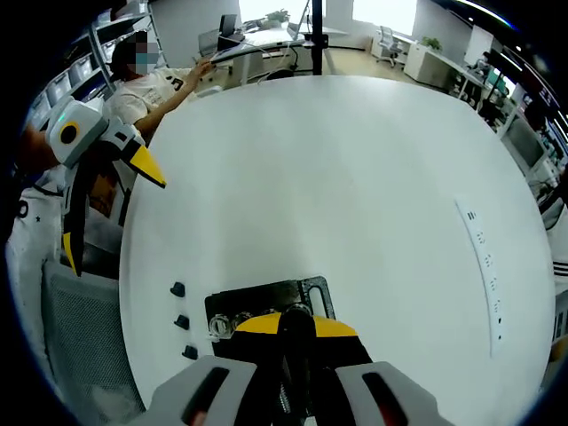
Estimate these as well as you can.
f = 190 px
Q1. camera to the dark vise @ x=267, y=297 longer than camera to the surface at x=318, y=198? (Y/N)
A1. N

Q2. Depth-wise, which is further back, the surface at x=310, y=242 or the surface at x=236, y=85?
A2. the surface at x=236, y=85

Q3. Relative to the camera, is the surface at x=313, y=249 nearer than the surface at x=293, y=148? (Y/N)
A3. Y

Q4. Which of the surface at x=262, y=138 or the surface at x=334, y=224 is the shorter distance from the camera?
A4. the surface at x=334, y=224

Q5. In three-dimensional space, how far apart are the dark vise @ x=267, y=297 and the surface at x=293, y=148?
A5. 226 millimeters

